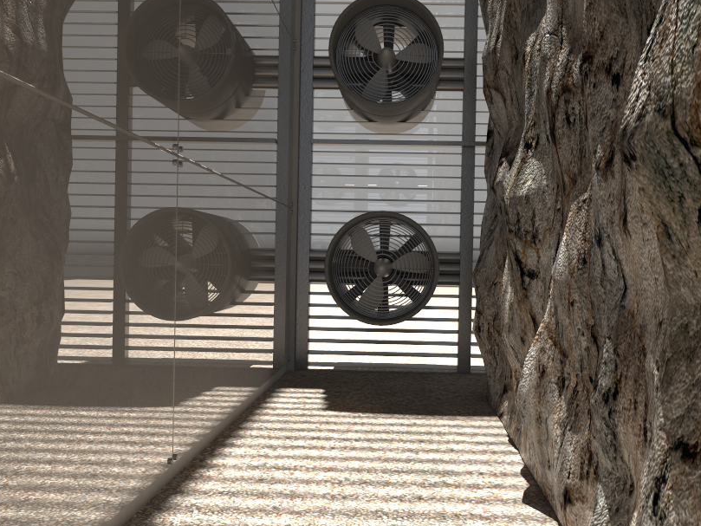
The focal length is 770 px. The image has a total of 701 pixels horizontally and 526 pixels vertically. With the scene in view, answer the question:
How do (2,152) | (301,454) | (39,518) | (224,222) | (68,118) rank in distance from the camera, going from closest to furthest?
(2,152) → (39,518) → (68,118) → (301,454) → (224,222)

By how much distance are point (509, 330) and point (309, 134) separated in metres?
5.91

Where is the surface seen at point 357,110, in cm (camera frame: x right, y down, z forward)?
(11, -232, 1170)

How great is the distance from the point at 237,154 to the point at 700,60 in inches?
239

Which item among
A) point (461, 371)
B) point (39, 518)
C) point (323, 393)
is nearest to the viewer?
point (39, 518)

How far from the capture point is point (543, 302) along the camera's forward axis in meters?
6.17

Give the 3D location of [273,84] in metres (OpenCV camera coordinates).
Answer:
(-1.01, -2.34, 10.15)

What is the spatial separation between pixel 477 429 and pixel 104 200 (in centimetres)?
488

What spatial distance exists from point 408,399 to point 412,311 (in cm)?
147

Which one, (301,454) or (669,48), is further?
(301,454)

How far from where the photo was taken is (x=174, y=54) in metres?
5.86

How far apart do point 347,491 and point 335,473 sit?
1.63ft

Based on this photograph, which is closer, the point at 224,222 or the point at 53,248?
the point at 53,248

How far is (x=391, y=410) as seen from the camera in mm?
8957

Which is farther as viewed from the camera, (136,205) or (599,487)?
(136,205)

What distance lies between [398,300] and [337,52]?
389 cm

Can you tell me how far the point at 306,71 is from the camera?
39.8ft

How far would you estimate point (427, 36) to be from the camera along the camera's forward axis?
11577 millimetres

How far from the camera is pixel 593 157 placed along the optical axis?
427 centimetres

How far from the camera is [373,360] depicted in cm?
1220

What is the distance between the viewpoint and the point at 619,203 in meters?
3.84

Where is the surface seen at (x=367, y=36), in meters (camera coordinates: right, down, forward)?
(0.26, -3.30, 11.23)

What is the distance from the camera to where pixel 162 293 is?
567 cm
